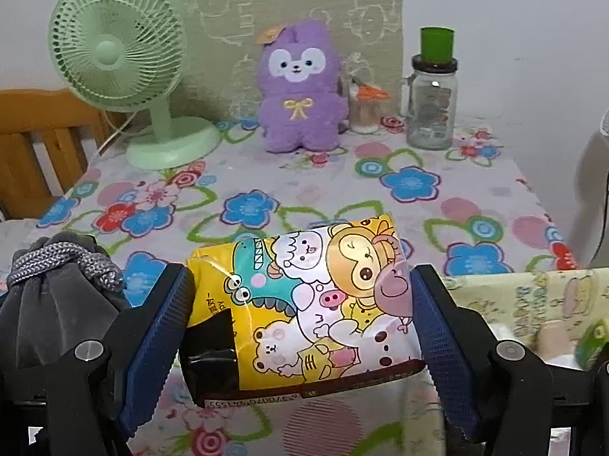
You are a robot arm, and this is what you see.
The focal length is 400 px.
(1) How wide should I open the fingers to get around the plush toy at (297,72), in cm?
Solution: 12.8cm
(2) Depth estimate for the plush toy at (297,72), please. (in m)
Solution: 0.617m
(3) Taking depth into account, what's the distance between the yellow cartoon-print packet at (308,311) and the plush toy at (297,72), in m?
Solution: 0.541m
